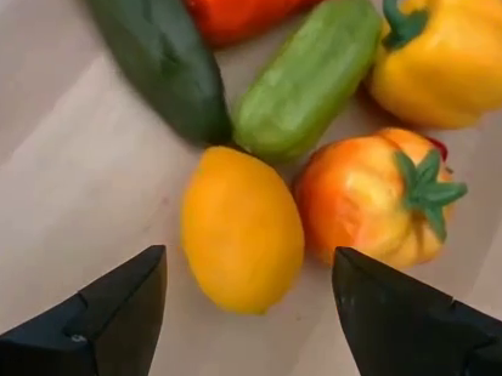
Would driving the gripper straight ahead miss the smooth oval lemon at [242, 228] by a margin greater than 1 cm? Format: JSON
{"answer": true}
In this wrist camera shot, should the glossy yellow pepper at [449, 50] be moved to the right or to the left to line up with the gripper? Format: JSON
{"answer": "left"}
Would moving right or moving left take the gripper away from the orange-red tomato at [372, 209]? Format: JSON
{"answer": "left"}
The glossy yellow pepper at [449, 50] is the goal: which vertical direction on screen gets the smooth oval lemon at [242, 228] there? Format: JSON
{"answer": "up"}
